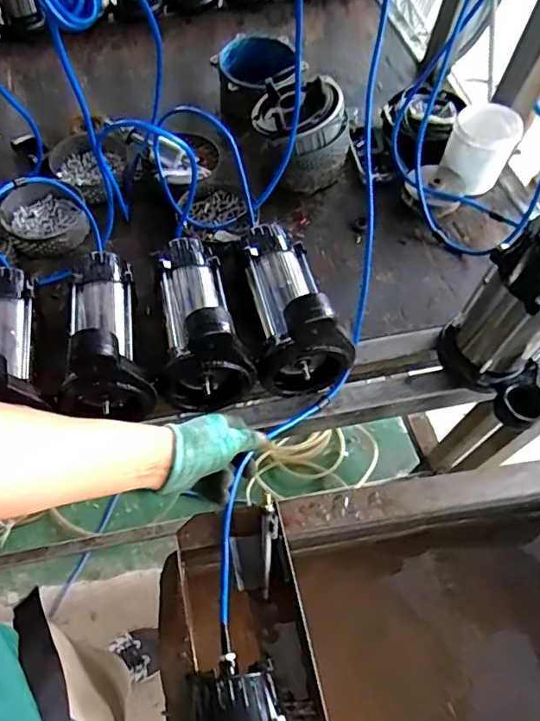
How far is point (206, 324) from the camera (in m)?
0.648
